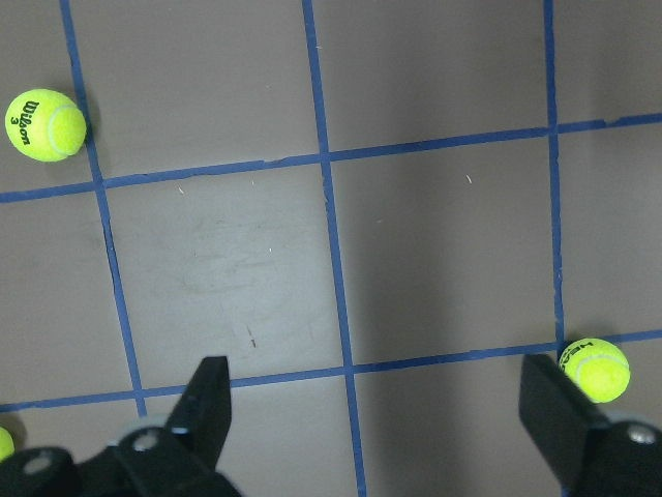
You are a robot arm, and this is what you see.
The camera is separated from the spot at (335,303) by 21.0 inches.
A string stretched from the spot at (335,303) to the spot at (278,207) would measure 4.8 inches.
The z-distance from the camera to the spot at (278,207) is 20.3 inches.
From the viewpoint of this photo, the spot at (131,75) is 19.3 inches away.
